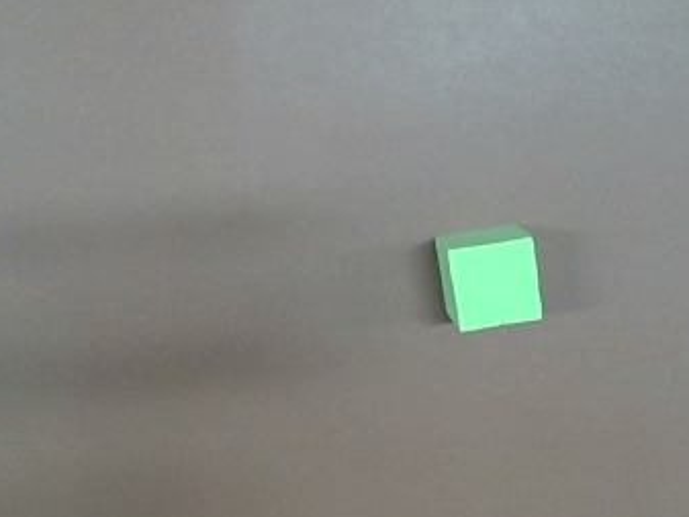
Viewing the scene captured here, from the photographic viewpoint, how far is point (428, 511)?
639 mm

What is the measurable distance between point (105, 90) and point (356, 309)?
243mm

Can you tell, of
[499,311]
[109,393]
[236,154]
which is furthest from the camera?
[109,393]

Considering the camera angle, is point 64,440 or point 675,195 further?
point 64,440

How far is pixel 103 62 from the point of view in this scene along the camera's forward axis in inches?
22.49

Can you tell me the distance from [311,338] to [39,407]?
0.22m

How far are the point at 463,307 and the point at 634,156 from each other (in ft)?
0.57

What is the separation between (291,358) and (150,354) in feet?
0.36

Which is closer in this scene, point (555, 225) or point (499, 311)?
point (499, 311)

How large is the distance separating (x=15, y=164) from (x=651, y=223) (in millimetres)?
474

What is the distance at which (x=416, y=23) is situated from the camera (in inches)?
22.16

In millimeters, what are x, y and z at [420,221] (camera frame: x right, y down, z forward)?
(56, -27, 591)

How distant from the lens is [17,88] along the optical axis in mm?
576

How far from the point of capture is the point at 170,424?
62.6 cm

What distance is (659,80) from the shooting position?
56.8cm

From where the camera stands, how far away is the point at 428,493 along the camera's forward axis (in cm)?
63.6

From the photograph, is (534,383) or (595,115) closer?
(595,115)

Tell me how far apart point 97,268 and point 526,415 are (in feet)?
1.16

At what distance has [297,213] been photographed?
1.940ft

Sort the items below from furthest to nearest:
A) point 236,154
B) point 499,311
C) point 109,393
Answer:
point 109,393 > point 236,154 > point 499,311

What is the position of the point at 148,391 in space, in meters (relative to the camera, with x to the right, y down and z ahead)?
(-0.154, 0.105, 0.621)

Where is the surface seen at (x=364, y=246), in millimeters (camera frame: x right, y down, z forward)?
(15, -9, 595)

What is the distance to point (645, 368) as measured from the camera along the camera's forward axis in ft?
2.01
